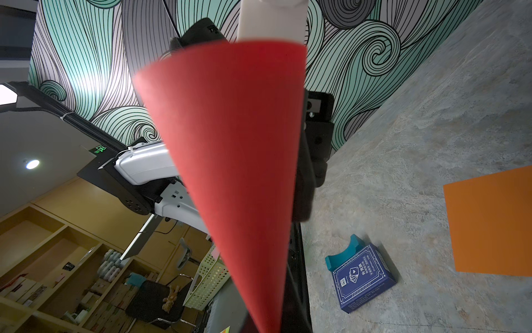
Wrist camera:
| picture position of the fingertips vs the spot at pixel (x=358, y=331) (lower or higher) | higher |
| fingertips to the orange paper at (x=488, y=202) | 29 cm |
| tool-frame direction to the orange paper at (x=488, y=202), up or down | down |
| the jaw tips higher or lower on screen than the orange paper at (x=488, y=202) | lower |
